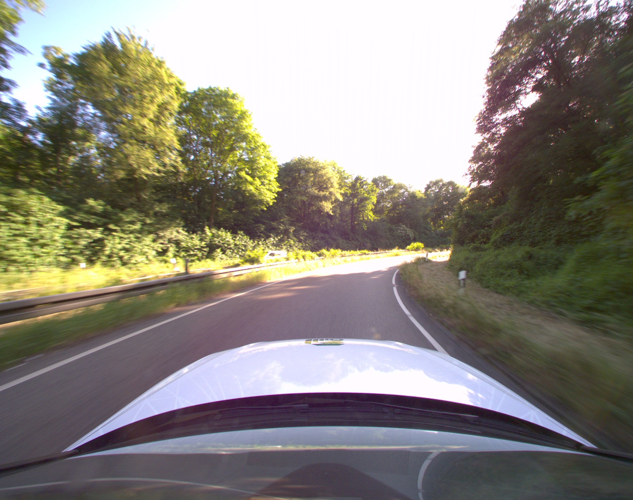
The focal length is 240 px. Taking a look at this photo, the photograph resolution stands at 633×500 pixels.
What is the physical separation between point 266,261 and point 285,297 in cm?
629

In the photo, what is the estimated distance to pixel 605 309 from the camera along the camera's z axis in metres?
5.11

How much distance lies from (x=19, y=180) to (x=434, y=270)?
38.9m

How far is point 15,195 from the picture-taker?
52.4 feet

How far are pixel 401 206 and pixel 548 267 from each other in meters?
55.9

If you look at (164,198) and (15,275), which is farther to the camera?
(164,198)

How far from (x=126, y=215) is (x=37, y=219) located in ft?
14.5

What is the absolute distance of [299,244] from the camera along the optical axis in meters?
36.9

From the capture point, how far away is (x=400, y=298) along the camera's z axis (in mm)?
7512

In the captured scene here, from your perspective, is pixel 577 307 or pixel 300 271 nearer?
pixel 577 307

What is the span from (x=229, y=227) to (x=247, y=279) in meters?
21.5

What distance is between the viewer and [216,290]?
760 cm

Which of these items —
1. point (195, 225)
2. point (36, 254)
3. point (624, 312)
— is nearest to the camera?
point (624, 312)

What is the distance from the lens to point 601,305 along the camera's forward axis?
5146 millimetres

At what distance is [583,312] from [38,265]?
23.2m

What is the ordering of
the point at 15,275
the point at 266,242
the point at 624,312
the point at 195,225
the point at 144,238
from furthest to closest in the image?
the point at 266,242 → the point at 195,225 → the point at 144,238 → the point at 15,275 → the point at 624,312

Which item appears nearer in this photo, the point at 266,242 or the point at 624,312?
the point at 624,312

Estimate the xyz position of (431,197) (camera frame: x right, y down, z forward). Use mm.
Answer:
(31853, -14413, 68252)

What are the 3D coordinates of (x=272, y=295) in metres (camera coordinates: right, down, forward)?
(-1.58, 1.49, 7.67)

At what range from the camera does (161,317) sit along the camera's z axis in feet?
16.7

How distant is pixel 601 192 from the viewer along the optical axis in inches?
213

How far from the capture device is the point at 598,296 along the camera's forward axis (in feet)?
17.6

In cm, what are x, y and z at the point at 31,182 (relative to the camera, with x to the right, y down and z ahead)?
(-3064, -695, 2511)
